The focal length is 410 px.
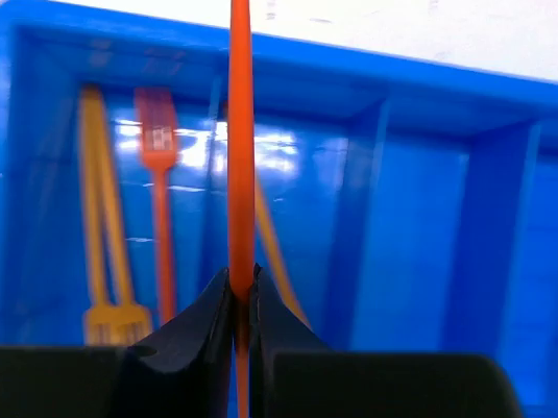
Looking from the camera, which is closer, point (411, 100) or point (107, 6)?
point (411, 100)

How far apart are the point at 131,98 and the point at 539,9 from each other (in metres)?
0.271

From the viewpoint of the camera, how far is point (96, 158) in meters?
0.235

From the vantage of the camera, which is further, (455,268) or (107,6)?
(455,268)

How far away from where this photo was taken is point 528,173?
0.219 meters

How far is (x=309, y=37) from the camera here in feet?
0.855

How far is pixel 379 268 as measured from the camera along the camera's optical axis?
0.875ft

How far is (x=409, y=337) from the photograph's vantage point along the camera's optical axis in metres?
0.271

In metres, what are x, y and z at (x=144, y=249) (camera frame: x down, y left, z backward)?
(0.025, 0.081, -0.242)

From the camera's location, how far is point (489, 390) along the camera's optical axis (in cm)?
3.2

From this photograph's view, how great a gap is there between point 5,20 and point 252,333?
160 millimetres

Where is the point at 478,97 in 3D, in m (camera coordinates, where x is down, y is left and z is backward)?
(-0.051, -0.090, -0.192)

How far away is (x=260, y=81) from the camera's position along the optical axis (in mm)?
201

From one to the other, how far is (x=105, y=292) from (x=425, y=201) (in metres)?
0.208

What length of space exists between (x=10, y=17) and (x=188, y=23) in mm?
69

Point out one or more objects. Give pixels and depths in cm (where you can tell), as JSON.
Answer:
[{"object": "orange fork", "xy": [93, 215], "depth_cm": 23.5}, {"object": "red fork", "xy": [158, 183], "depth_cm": 24.0}, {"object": "red stick", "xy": [240, 100]}]

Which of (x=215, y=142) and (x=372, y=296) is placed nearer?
(x=215, y=142)

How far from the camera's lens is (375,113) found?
21.3 centimetres
